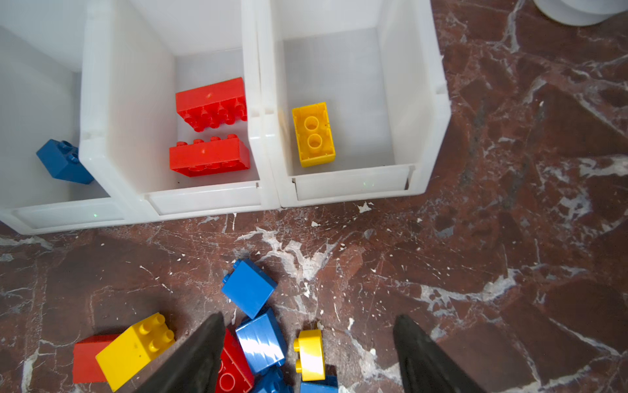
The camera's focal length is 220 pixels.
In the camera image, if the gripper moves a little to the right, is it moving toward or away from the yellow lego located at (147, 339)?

Away from.

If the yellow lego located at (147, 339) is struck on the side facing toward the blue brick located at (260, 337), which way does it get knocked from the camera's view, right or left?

Left.

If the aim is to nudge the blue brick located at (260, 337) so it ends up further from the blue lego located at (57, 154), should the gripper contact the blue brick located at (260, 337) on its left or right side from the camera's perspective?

Left.

